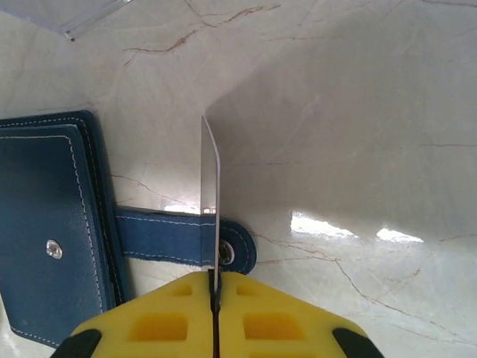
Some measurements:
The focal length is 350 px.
What's the camera depth reading for the wallet?

15 cm.

The gripper needs to line up with the wallet; what side-to-side move does that take?

6 cm left.

